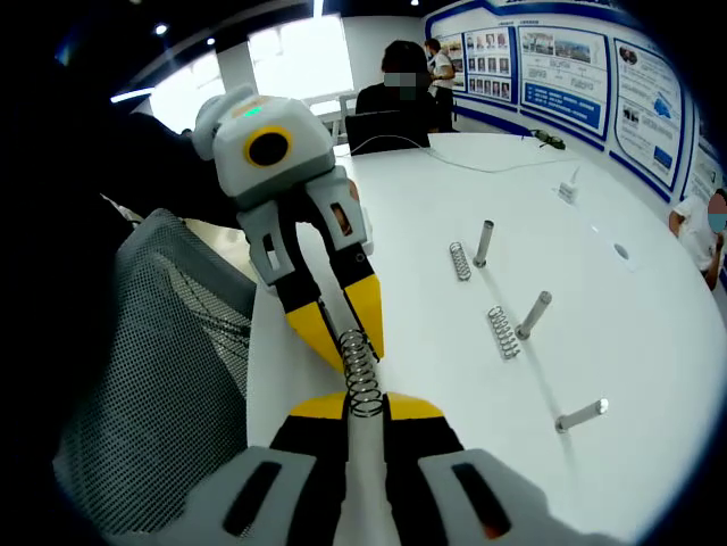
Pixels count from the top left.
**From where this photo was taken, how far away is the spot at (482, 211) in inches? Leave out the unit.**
13.4

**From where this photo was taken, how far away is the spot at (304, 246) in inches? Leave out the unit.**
13.0

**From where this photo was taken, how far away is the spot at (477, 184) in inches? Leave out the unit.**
15.9

